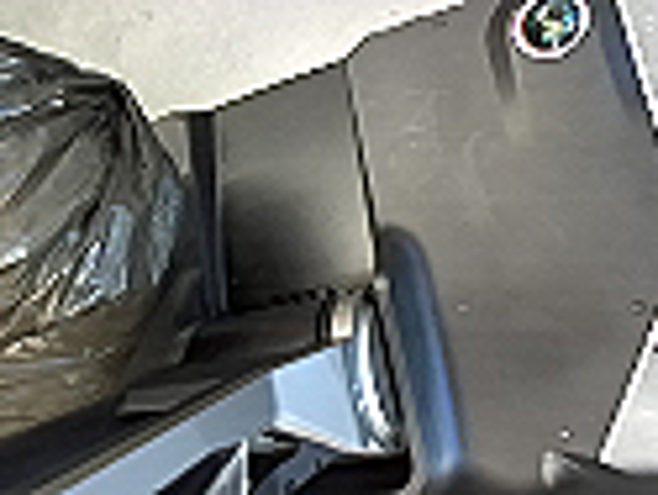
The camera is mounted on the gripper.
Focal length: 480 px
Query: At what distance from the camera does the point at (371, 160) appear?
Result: about 0.434m
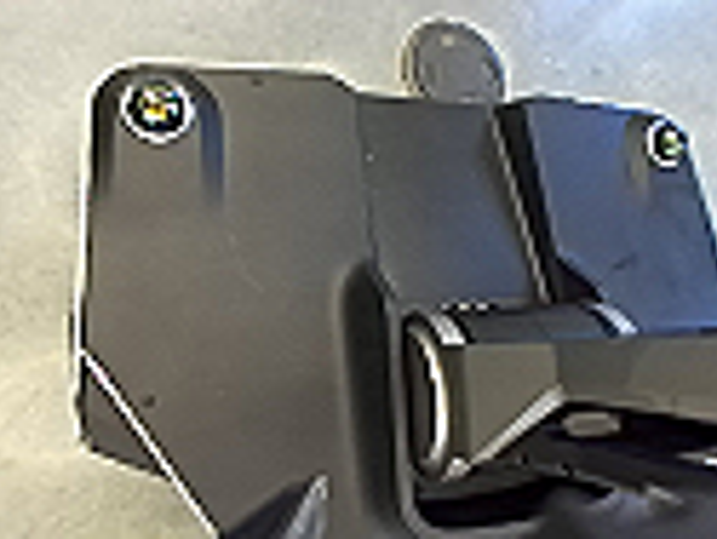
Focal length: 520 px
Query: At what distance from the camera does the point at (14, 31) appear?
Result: about 0.708m
